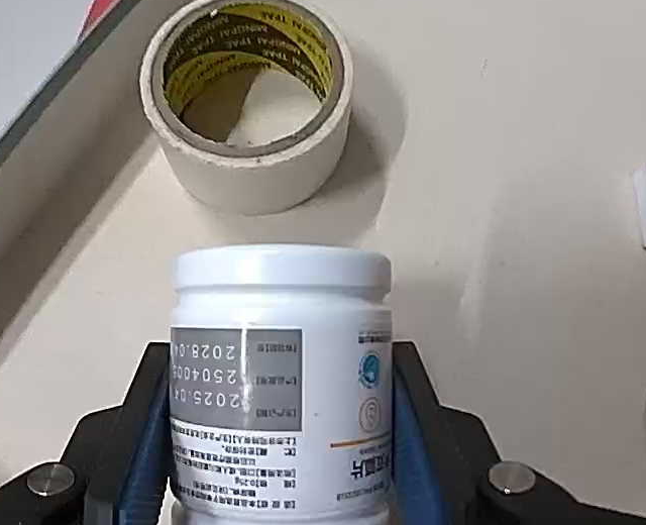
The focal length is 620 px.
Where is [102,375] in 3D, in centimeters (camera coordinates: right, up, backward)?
(-5.2, -2.8, -14.1)

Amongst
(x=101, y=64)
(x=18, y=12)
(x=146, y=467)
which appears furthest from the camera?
(x=18, y=12)

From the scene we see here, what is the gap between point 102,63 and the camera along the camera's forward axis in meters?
0.134

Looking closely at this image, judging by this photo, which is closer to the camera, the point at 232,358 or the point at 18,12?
the point at 232,358

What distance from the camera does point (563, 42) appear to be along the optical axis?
0.174 metres

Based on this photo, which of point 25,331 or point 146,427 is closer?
point 146,427

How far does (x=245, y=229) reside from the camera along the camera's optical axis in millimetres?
152

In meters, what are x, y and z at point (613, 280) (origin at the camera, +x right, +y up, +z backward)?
(0.079, -0.006, -0.157)

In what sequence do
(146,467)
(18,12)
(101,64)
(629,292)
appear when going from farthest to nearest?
(18,12), (629,292), (101,64), (146,467)

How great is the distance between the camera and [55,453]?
136 mm

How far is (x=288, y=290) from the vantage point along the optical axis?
0.299ft

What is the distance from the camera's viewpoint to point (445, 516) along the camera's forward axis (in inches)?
2.98

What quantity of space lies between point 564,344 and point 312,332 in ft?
0.293

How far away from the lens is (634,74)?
6.86 inches

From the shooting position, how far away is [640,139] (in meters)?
0.168

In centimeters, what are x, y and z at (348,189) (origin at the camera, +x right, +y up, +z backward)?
(0.7, 1.8, -15.7)

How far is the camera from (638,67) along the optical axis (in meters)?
0.175

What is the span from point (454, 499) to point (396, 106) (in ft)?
0.370

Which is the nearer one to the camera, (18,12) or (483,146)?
(483,146)

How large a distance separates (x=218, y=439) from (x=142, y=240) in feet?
0.243

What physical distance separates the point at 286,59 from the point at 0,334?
0.102m

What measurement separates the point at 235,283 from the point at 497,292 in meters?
0.085

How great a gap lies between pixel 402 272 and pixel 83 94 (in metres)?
0.088
